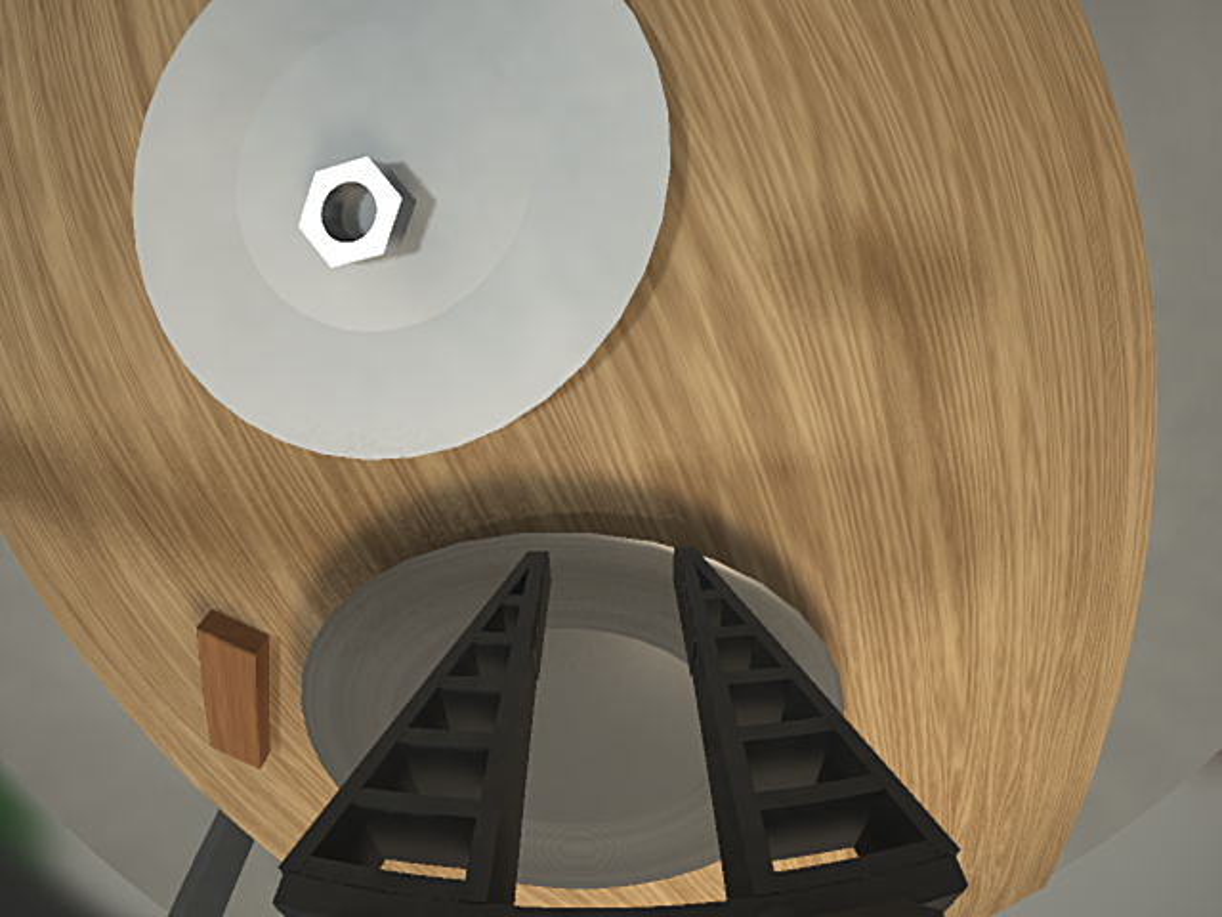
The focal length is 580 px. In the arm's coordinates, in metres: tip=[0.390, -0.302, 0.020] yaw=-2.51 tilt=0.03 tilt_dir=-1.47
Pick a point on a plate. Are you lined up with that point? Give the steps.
Plate: at (484, 245)
Spot straight below the gripper: (605, 449)
Gap right in the picture ~ -0.039 m
Gap up in the picture ~ 0.076 m
Picture right, in the arm's axes = (cos(yaw), sin(yaw)) = (cos(-2.51), sin(-2.51)) = (-0.807, -0.590)
Picture up, in the arm's axes = (-sin(yaw), cos(yaw)) = (0.590, -0.807)
Move = gap right * picture right + gap up * picture up = -0.039 * (-0.807, -0.590) + 0.076 * (0.590, -0.807) = (0.076, -0.038) m
Target = tip + move = (0.390, -0.302) + (0.076, -0.038) = (0.466, -0.340) m
Length of the move = sqrt(0.076**2 + (-0.038)**2) = 0.085 m
Lined up (within 0.02 m)? 0.085 >= 0.02, so no
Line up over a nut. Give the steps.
Nut: at (331, 205)
Spot straight below the gripper: (605, 449)
Gap right in the picture ~ -0.091 m
Gap up in the picture ~ 0.095 m
Picture right, in the arm's axes = (cos(yaw), sin(yaw)) = (cos(-2.51), sin(-2.51)) = (-0.807, -0.590)
Picture up, in the arm's axes = (-sin(yaw), cos(yaw)) = (0.590, -0.807)
Move = gap right * picture right + gap up * picture up = -0.091 * (-0.807, -0.590) + 0.095 * (0.590, -0.807) = (0.129, -0.023) m
Target = tip + move = (0.390, -0.302) + (0.129, -0.023) = (0.519, -0.325) m
Length of the move = sqrt(0.129**2 + (-0.023)**2) = 0.131 m
Lined up to begin with (within 0.02 m)? 0.131 >= 0.02, so no
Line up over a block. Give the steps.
Block: at (235, 686)
Spot straight below the gripper: (605, 449)
Gap right in the picture ~ -0.192 m
Gap up in the picture ~ -0.116 m
Picture right, in the arm's axes = (cos(yaw), sin(yaw)) = (cos(-2.51), sin(-2.51)) = (-0.807, -0.590)
Picture up, in the arm's axes = (-sin(yaw), cos(yaw)) = (0.590, -0.807)
Move = gap right * picture right + gap up * picture up = -0.192 * (-0.807, -0.590) + (-0.116) * (0.590, -0.807) = (0.087, 0.207) m
Target = tip + move = (0.390, -0.302) + (0.087, 0.207) = (0.477, -0.095) m
Length of the move = sqrt(0.087**2 + 0.207**2) = 0.225 m
Lined up to begin with (within 0.02 m)? 0.225 >= 0.02, so no
